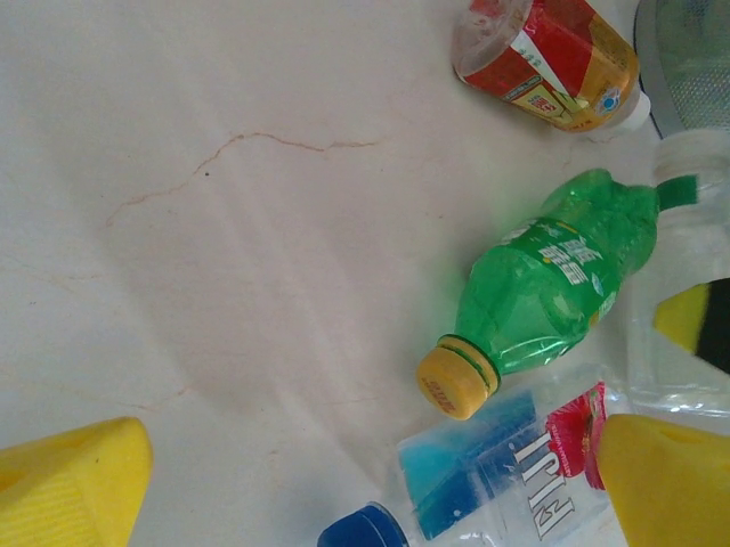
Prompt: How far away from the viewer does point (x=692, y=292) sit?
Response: That's 0.216 m.

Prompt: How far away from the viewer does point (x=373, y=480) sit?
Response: That's 0.192 m.

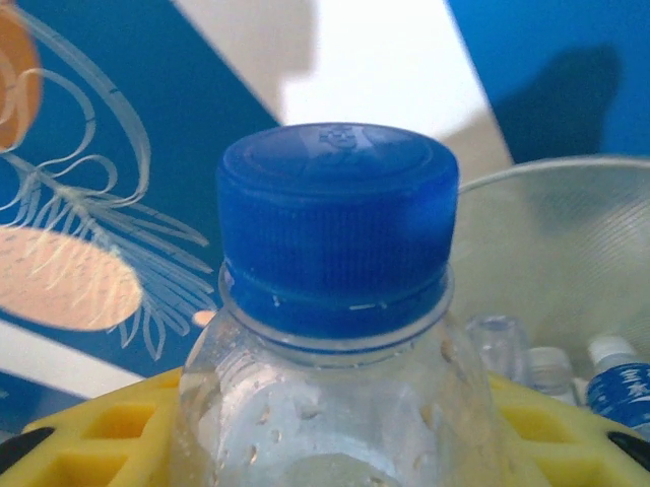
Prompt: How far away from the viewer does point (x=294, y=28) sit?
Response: That's 0.230 m.

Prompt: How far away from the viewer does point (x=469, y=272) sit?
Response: That's 0.296 m.

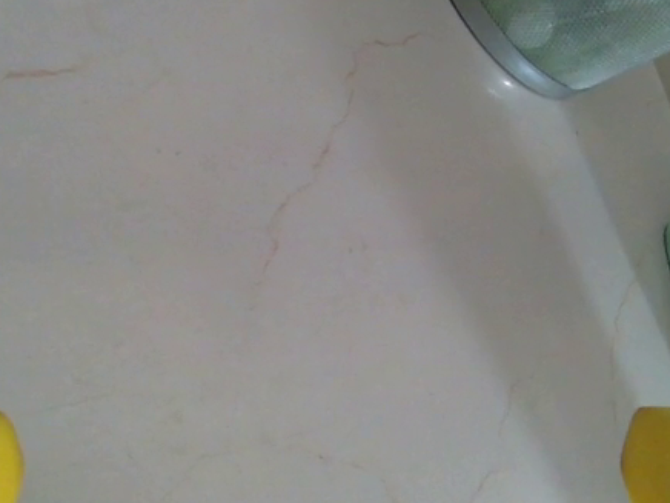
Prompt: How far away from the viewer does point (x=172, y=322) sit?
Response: That's 0.222 m.

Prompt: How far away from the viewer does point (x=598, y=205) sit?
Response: That's 0.467 m.

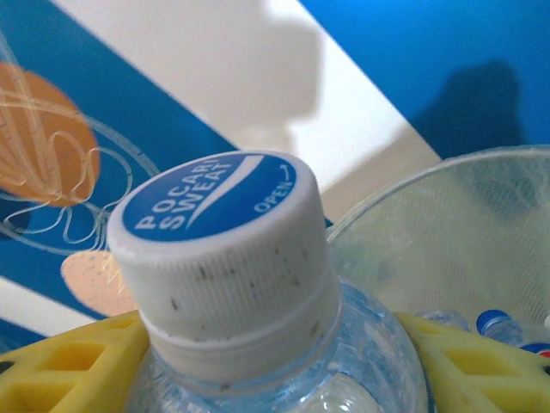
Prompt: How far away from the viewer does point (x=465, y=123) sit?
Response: That's 0.280 m.

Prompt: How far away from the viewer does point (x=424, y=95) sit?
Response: That's 0.268 m.

